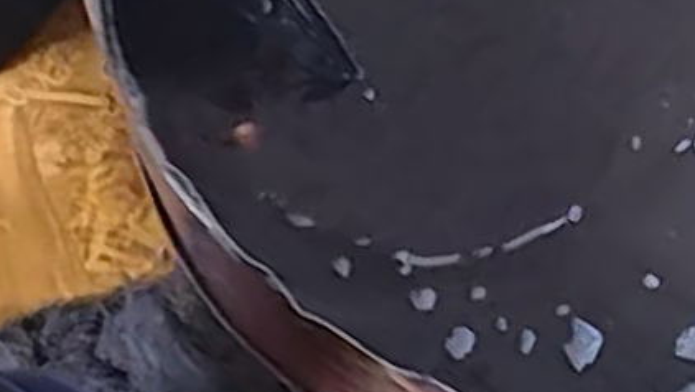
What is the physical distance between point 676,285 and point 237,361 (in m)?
0.32

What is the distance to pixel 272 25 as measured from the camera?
521mm

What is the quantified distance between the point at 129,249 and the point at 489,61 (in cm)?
36.9

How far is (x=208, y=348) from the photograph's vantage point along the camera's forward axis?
2.314 feet

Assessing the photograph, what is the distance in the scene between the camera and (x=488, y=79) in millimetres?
518

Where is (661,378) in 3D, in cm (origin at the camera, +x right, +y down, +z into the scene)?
(14.4, 8.4, 47.3)

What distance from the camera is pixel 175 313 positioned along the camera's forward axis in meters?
0.70

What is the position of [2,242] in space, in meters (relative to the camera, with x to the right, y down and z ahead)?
(-0.257, 0.036, 0.788)

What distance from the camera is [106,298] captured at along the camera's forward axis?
29.82 inches

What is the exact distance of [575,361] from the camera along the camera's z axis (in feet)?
1.56

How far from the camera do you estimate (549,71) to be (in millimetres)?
518

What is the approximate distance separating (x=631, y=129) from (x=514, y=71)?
0.207 feet

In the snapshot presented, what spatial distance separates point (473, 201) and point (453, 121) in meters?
0.04

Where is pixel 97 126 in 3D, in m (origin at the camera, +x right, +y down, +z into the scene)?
(-0.189, -0.052, 0.810)

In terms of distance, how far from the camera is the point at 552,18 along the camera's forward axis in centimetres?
52.7

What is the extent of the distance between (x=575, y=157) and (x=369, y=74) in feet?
0.35

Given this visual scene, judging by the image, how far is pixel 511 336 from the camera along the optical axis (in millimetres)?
479
